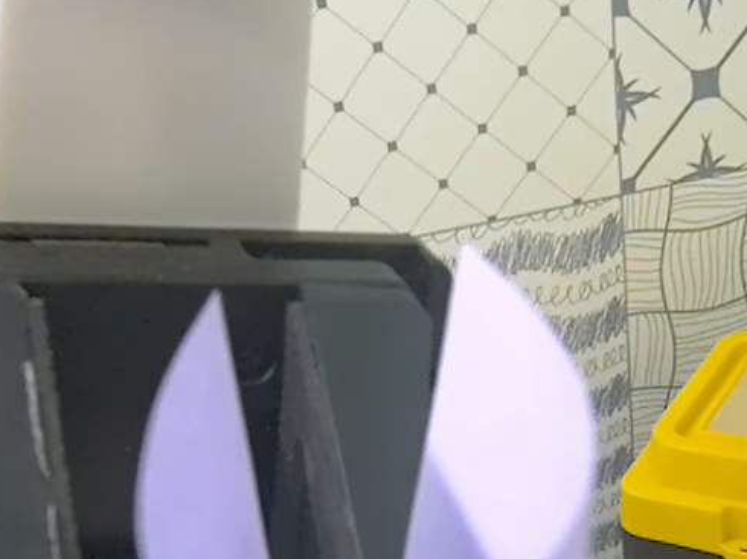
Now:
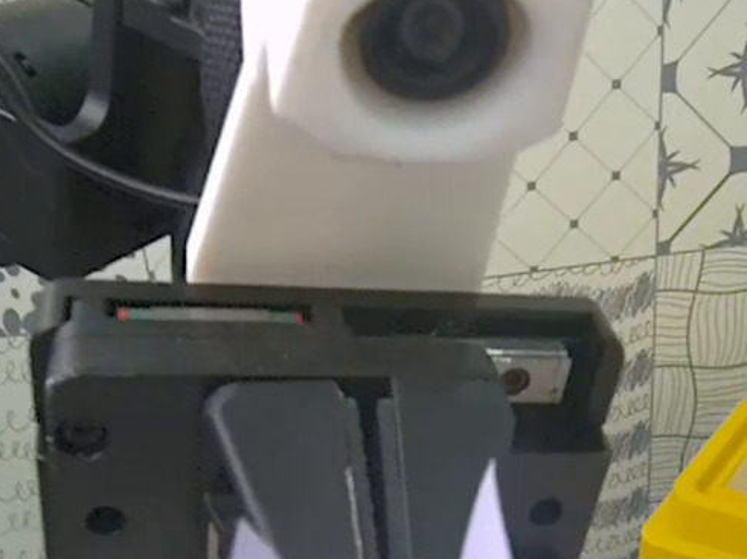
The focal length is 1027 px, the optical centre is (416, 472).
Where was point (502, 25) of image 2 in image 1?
moved
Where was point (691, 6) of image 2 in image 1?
out of view
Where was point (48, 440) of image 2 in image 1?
moved
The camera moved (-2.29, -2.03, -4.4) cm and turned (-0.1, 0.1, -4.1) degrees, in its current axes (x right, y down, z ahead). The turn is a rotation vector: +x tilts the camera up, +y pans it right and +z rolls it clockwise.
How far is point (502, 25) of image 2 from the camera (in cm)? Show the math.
In image 1: it moved, so can't triangulate
Depth ~ 12.1 cm
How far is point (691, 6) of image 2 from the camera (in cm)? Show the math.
In image 1: out of view, so can't triangulate
Depth ~ 66.2 cm
